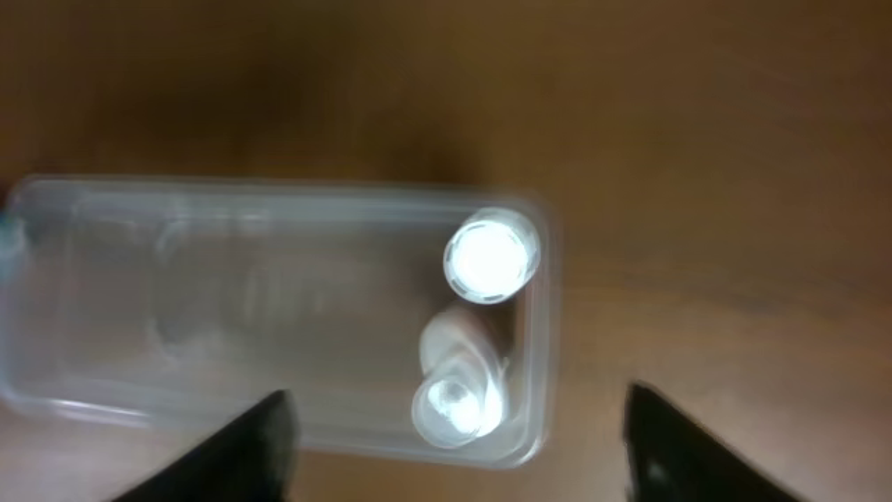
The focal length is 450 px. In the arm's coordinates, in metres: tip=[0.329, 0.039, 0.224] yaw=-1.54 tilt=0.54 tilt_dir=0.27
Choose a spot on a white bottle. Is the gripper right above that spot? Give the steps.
White bottle: at (455, 395)
Spot straight below the gripper: (482, 342)
Offset right in the image ≈ -0.010 m
Offset up in the image ≈ -0.020 m
Image right, in the arm's axes = (cos(yaw), sin(yaw)) = (cos(-1.54), sin(-1.54)) = (0.031, -1.000)
Image up, in the arm's axes = (-sin(yaw), cos(yaw)) = (1.000, 0.031)
Move = offset right * image right + offset up * image up = -0.010 * (0.031, -1.000) + (-0.020) * (1.000, 0.031) = (-0.020, 0.009) m
Goal = tip + move = (0.329, 0.039) + (-0.020, 0.009) = (0.309, 0.048) m
Length of the move = sqrt((-0.020)^2 + 0.009^2) = 0.022 m
Lined up (within 0.02 m)? 0.022 >= 0.02, so no
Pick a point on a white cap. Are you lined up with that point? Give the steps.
White cap: at (491, 257)
Spot straight below the gripper: (482, 342)
Offset right in the image ≈ 0.007 m
Offset up in the image ≈ 0.042 m
Image right, in the arm's axes = (cos(yaw), sin(yaw)) = (cos(-1.54), sin(-1.54)) = (0.031, -1.000)
Image up, in the arm's axes = (-sin(yaw), cos(yaw)) = (1.000, 0.031)
Move = offset right * image right + offset up * image up = 0.007 * (0.031, -1.000) + 0.042 * (1.000, 0.031) = (0.042, -0.006) m
Goal = tip + move = (0.329, 0.039) + (0.042, -0.006) = (0.371, 0.033) m
Length of the move = sqrt(0.042^2 + (-0.006)^2) = 0.042 m
Lined up (within 0.02 m)? 0.042 >= 0.02, so no
